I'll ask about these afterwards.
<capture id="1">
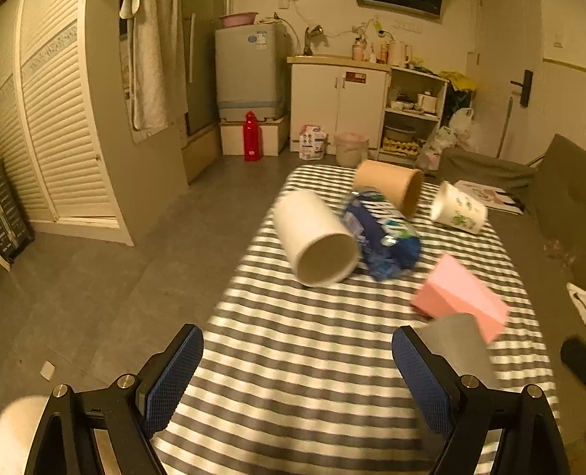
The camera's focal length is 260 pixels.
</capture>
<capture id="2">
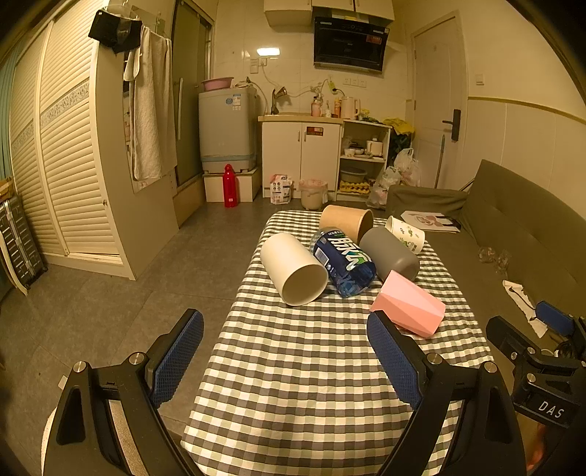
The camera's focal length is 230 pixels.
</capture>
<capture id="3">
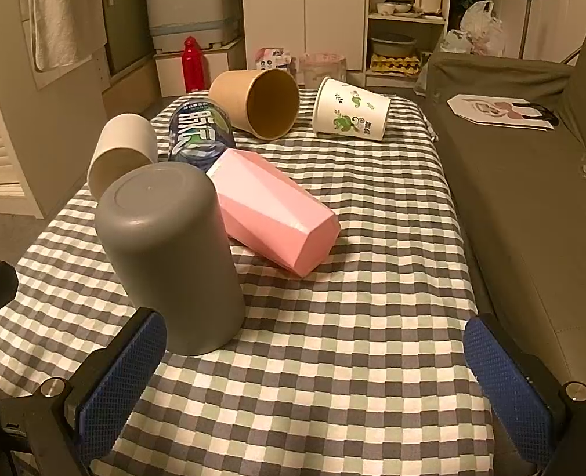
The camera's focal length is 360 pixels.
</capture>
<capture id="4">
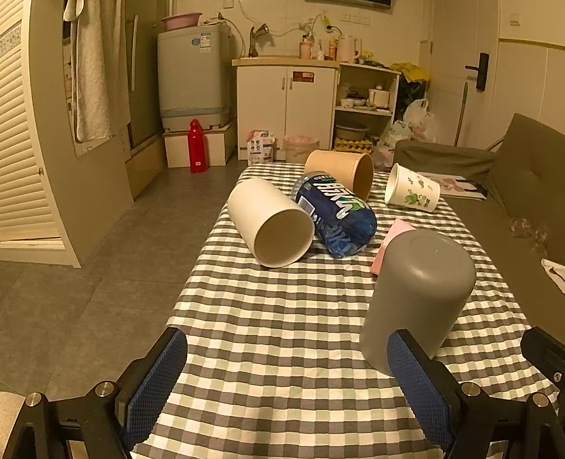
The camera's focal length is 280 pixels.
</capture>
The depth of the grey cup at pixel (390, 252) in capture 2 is 328 mm.
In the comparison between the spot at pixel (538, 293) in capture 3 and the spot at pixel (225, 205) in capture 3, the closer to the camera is the spot at pixel (225, 205) in capture 3.
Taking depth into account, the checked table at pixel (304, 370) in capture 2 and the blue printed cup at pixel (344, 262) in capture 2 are 153 mm apart.
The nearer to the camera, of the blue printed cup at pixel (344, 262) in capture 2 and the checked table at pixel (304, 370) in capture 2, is the checked table.
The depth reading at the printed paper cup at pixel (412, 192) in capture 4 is 406 mm.
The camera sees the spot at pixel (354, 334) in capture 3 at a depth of 220 mm.
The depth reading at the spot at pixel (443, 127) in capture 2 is 1287 mm.
